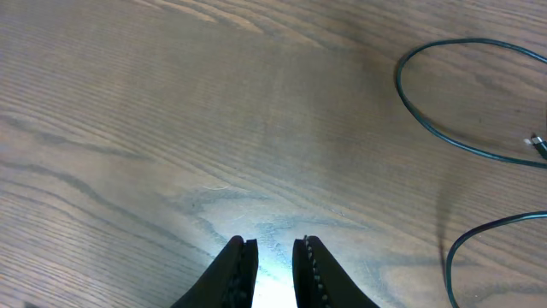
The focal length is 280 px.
### Which is the more distant of the point at (338, 197) and the point at (3, 77)?
A) the point at (338, 197)
B) the point at (3, 77)
B

### Camera-to-point at (206, 202) range?
A) 31.4 cm
B) 15.7 cm
A

### If I'm looking through this camera, how far away is the point at (209, 86)?
A) 33.1 cm
B) 16.1 cm
C) 68.2 cm
A

### What depth does the camera see the point at (238, 67) at?
A) 228.6 cm
B) 63.0 cm
C) 33.0 cm
D) 120.0 cm
C

### Tell me how far into the scene the point at (49, 133) sits, measured from the camera.
A) 22.6 cm
B) 34.6 cm
C) 53.0 cm
B

### what is distance of the point at (131, 274) to the camera
A) 22.3 cm
B) 31.3 cm
B

